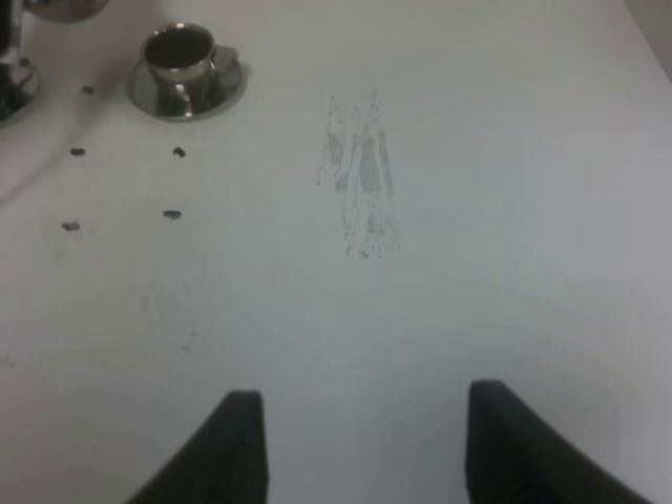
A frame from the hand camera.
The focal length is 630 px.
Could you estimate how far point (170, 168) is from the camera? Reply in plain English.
From the look of it, point (170, 168) is 18.9 inches from the camera.
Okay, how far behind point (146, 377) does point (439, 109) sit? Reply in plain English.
The depth of point (439, 109) exceeds that of point (146, 377) by 5.0 inches.
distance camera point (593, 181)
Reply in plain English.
Measured from the camera, point (593, 181) is 18.0 inches away.
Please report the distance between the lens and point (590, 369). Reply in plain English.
From the lens, point (590, 369) is about 14.7 inches away.
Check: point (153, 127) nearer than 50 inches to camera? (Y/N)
Y
